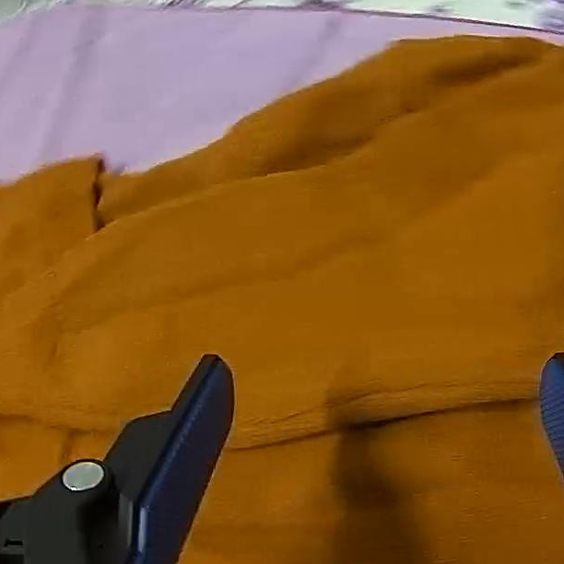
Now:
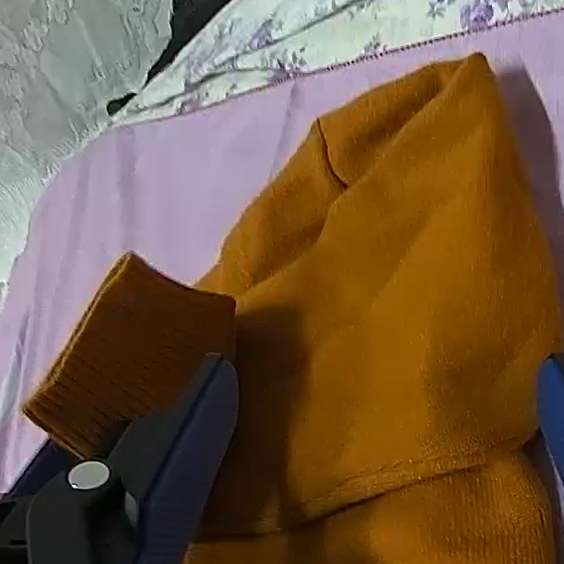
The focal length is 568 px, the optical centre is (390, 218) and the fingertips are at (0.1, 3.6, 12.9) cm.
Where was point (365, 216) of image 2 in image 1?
[427, 142]
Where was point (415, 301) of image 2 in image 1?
[467, 236]
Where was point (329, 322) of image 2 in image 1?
[349, 236]
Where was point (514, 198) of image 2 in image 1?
out of view
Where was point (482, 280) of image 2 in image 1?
[549, 235]
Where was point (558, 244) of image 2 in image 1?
out of view
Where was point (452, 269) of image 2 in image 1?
[521, 215]
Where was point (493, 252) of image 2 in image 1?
out of view
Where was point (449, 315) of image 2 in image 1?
[509, 257]
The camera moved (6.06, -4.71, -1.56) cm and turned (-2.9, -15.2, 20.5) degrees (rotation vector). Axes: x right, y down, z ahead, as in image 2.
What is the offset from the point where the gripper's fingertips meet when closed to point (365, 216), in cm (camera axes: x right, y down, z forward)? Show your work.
Same point in image 1: (427, 142)
Lens distortion: small
With the camera's turn undone = (427, 142) rotated by (2.9, 15.2, -20.5) degrees = (546, 72)
Parallax in x = 546 - 365 = 181 px
Pixels from centre = 546 - 390 = 156 px
Depth = (focal length × move right - pixels from centre × move ahead) / parallax = (568 × 6.06 - 156 × (-1.56)) / 181 = (3442.08 - (-243.36)) / 181 = 3685.44 / 181 = 20.4 cm
Right of the camera = (x - centre x) × depth / focal length = (365 - 390) × 20.4 / 568 = -0.9 cm
Down from the camera = (y - centre y) × depth / focal length = (216 - 218) × 20.4 / 568 = -0.1 cm
From the fingertips = (right, down, depth) - fingertips = (-0.9, -0.1, 20.4) - (0.1, 3.6, 12.9) = (-1.0, -3.7, 7.5) cm
If I closed now, would that point be between the fingertips? no
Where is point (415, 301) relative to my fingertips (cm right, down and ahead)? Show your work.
Same point in image 1: (467, 236)
Lens distortion: small
With the camera's turn undone = (467, 236) rotated by (2.9, 15.2, -20.5) degrees = (623, 149)
Parallax in x = 623 - 415 = 208 px
Pixels from centre = 623 - 390 = 233 px
Depth = (focal length × move right - pixels from centre × move ahead) / parallax = (568 × 6.06 - 233 × (-1.56)) / 208 = (3442.08 - (-363.48)) / 208 = 3805.56 / 208 = 18.3 cm
Right of the camera = (x - centre x) × depth / focal length = (415 - 390) × 18.3 / 568 = 0.8 cm
Down from the camera = (y - centre y) × depth / focal length = (301 - 218) × 18.3 / 568 = 2.7 cm
From the fingertips = (right, down, depth) - fingertips = (0.8, 2.7, 18.3) - (0.1, 3.6, 12.9) = (0.7, -0.9, 5.4) cm
If I closed now, would that point be between the fingertips? no
